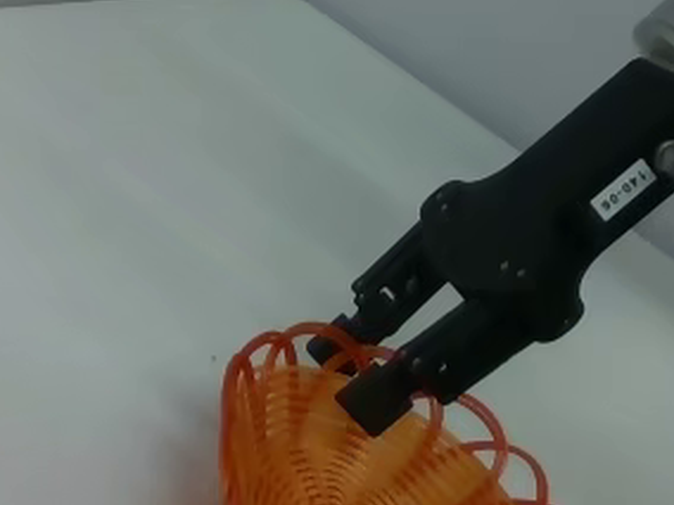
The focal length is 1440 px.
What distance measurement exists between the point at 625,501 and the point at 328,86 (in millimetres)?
332

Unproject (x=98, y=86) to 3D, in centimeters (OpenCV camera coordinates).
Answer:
(-11.2, -7.8, 67.5)

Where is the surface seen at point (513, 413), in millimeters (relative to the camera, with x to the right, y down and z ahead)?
(74, 68, 609)

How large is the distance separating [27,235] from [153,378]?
80mm

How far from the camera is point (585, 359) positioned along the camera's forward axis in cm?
69.1

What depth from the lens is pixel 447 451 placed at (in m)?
0.460

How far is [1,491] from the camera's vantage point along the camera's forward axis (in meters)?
0.409

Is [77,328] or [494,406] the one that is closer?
[77,328]

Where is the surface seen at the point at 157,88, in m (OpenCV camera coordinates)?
(-0.088, -0.081, 0.707)

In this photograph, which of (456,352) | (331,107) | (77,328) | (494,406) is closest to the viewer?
(456,352)

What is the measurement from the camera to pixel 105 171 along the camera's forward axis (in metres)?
0.605

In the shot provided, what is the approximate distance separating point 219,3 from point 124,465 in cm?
46.4

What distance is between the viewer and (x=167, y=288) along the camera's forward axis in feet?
1.812

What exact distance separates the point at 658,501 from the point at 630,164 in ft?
0.792

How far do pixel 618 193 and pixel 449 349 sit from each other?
66 mm

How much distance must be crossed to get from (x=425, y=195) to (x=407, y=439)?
31.7 cm

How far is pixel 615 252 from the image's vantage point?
83.9cm

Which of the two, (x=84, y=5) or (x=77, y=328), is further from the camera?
(x=84, y=5)

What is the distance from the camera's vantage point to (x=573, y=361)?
682 mm

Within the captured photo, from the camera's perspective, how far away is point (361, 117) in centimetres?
81.4

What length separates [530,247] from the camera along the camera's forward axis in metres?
0.411

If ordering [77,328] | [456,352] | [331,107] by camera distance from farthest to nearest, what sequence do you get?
[331,107]
[77,328]
[456,352]
